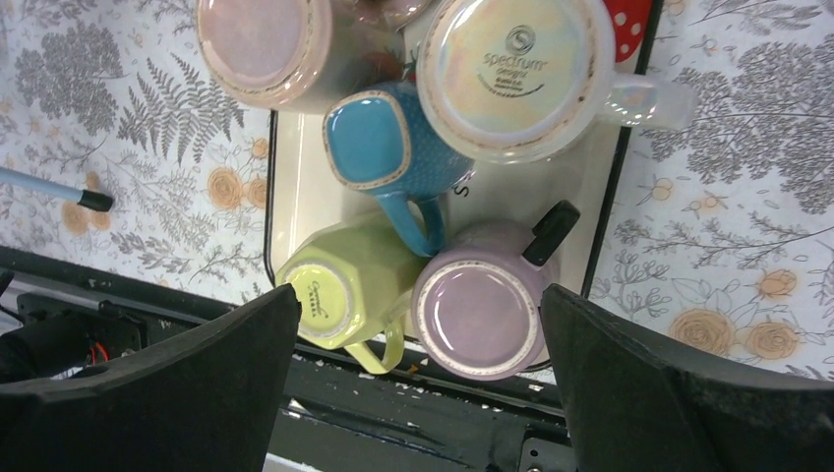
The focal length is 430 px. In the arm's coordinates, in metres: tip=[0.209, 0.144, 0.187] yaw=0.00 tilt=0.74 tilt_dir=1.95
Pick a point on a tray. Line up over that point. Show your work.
Tray: at (510, 192)
Spot straight below the gripper: (486, 231)
Error right in the image: about 0.008 m
Error up in the image: about 0.020 m
Image right, in the arm's axes = (cos(yaw), sin(yaw)) = (cos(0.00), sin(0.00)) = (1.000, 0.000)
Image up, in the arm's axes = (-sin(yaw), cos(yaw)) = (0.000, 1.000)
Move = error right * image right + error up * image up = 0.008 * (1.000, 0.000) + 0.020 * (0.000, 1.000) = (0.008, 0.020) m
Goal = tip + move = (0.209, 0.144) + (0.008, 0.020) = (0.217, 0.164) m
Length of the move = sqrt(0.008^2 + 0.020^2) = 0.022 m
Lined up before moving (within 0.02 m)? 0.022 >= 0.02, so no
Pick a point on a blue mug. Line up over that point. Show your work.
Blue mug: at (394, 162)
Spot straight below the gripper: (486, 231)
Error right in the image: about -0.040 m
Error up in the image: about 0.044 m
Image right, in the arm's axes = (cos(yaw), sin(yaw)) = (cos(0.00), sin(0.00)) = (1.000, 0.000)
Image up, in the arm's axes = (-sin(yaw), cos(yaw)) = (0.000, 1.000)
Move = error right * image right + error up * image up = -0.040 * (1.000, 0.000) + 0.044 * (0.000, 1.000) = (-0.040, 0.044) m
Goal = tip + move = (0.209, 0.144) + (-0.040, 0.044) = (0.169, 0.188) m
Length of the move = sqrt((-0.040)^2 + 0.044^2) = 0.059 m
Lined up before moving (within 0.02 m)? 0.059 >= 0.02, so no
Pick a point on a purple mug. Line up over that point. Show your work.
Purple mug: at (482, 284)
Spot straight below the gripper: (486, 231)
Error right in the image: about 0.004 m
Error up in the image: about -0.025 m
Image right, in the arm's axes = (cos(yaw), sin(yaw)) = (cos(0.00), sin(0.00)) = (1.000, 0.000)
Image up, in the arm's axes = (-sin(yaw), cos(yaw)) = (0.000, 1.000)
Move = error right * image right + error up * image up = 0.004 * (1.000, 0.000) + (-0.025) * (0.000, 1.000) = (0.004, -0.025) m
Goal = tip + move = (0.209, 0.144) + (0.004, -0.025) = (0.213, 0.119) m
Length of the move = sqrt(0.004^2 + (-0.025)^2) = 0.025 m
Lined up before moving (within 0.02 m)? 0.025 >= 0.02, so no
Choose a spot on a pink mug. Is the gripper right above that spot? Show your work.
Pink mug: at (293, 51)
Spot straight below the gripper: (486, 231)
Error right in the image: about -0.088 m
Error up in the image: about 0.100 m
Image right, in the arm's axes = (cos(yaw), sin(yaw)) = (cos(0.00), sin(0.00)) = (1.000, 0.000)
Image up, in the arm's axes = (-sin(yaw), cos(yaw)) = (0.000, 1.000)
Move = error right * image right + error up * image up = -0.088 * (1.000, 0.000) + 0.100 * (0.000, 1.000) = (-0.088, 0.100) m
Goal = tip + move = (0.209, 0.144) + (-0.088, 0.100) = (0.121, 0.244) m
Length of the move = sqrt((-0.088)^2 + 0.100^2) = 0.133 m
Lined up (within 0.02 m)? 0.133 >= 0.02, so no
